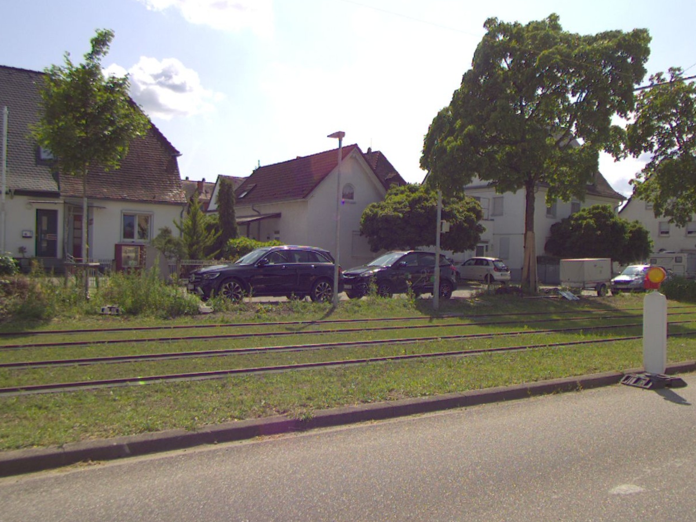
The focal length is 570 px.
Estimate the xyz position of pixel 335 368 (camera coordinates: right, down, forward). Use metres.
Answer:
(-0.18, 1.46, 8.09)

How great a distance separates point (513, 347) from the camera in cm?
1064

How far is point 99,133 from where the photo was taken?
12.9m

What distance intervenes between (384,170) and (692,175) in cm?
2878

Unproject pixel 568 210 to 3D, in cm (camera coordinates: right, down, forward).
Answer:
(1541, -337, 4061)

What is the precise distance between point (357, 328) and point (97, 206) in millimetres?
18212

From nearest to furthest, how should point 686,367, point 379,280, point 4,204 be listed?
point 686,367, point 379,280, point 4,204

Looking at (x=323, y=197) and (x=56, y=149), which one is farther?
(x=323, y=197)

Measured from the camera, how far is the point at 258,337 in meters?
10.7

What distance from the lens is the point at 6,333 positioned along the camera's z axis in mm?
9965

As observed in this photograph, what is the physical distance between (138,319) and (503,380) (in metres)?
8.40

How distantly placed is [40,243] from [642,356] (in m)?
24.7

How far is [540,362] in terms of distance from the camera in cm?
860

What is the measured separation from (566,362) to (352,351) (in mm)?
3288

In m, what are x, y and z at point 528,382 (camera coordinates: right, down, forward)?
(2.15, 1.40, 6.90)

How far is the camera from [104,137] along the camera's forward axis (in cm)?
1359

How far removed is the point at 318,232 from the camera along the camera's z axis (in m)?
33.0

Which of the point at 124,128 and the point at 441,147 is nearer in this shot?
the point at 124,128

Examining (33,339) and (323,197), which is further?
(323,197)

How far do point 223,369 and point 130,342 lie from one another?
8.66 ft

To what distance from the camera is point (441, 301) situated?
18.1 m

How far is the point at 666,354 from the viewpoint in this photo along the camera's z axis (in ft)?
31.1

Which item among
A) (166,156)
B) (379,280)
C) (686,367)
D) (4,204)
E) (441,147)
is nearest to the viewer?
(686,367)
